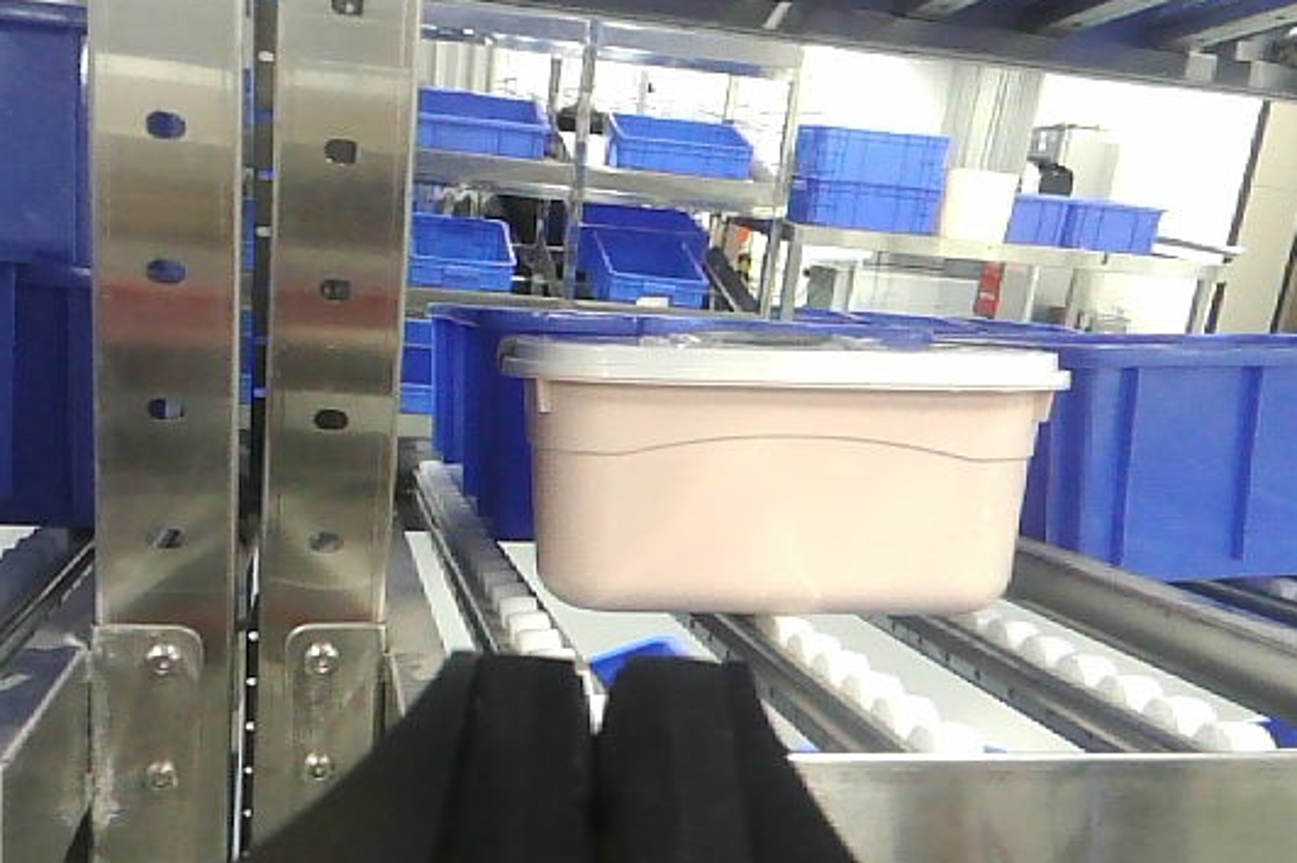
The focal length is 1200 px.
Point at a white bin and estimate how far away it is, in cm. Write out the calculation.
Position in the image: (720, 471)
Opposite edges: (535, 471), (1025, 471)
Apparent size = 1025 - 535 = 490 px
True size ≈ 28.2 cm
Depth = focal length * true size / apparent size = 1200 * 28.2 / 490 = 69.1 cm
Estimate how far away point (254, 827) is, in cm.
48.4
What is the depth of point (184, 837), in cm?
45.5
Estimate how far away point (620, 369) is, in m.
0.64
